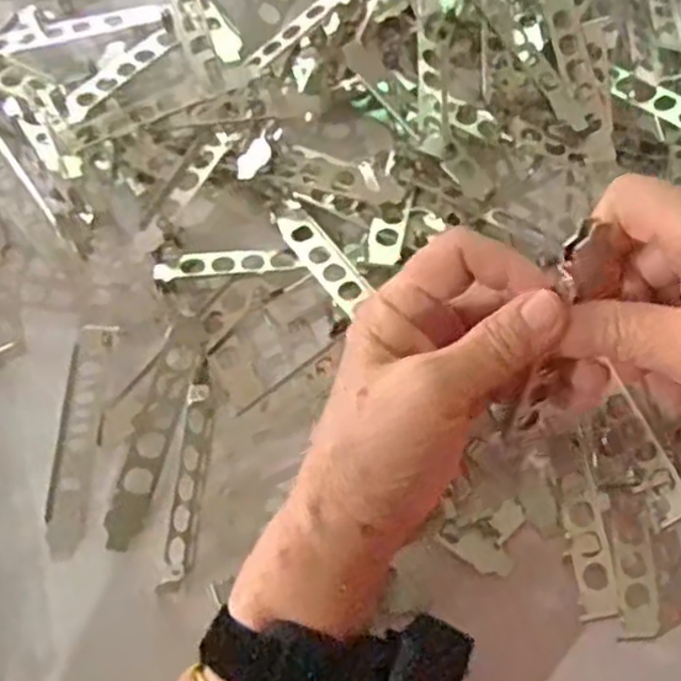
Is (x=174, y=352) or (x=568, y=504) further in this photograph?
(x=174, y=352)

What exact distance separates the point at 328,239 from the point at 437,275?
14.0cm

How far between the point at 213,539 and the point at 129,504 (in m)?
0.045

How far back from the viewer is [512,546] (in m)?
0.369

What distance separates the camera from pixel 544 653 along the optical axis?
354 millimetres

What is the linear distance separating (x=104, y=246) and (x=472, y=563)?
0.902 feet

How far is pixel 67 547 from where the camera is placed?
0.418 metres

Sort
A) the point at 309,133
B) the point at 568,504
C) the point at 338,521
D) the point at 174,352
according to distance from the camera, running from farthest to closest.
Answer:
the point at 309,133 → the point at 174,352 → the point at 568,504 → the point at 338,521

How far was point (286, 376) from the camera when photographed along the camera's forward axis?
0.419 metres

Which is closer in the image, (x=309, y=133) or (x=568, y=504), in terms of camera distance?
(x=568, y=504)

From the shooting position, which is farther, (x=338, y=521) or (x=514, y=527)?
(x=514, y=527)

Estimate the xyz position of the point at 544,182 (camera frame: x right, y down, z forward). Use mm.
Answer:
(124, -94, 448)

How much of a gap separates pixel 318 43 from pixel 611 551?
1.140 feet

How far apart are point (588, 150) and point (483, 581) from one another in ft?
0.828

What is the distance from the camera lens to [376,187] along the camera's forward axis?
16.95 inches

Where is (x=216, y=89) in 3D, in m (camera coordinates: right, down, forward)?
(-0.067, -0.146, 0.483)

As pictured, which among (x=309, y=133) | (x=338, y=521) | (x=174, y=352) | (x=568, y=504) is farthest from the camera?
(x=309, y=133)

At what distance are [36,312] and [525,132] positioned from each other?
11.52 inches

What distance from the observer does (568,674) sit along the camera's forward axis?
35.0 centimetres

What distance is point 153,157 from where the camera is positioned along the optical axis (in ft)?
1.579

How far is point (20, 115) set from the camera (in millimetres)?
506

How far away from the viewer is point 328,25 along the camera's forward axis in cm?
49.3

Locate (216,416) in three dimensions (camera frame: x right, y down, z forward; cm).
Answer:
(-6.1, 4.1, 42.8)
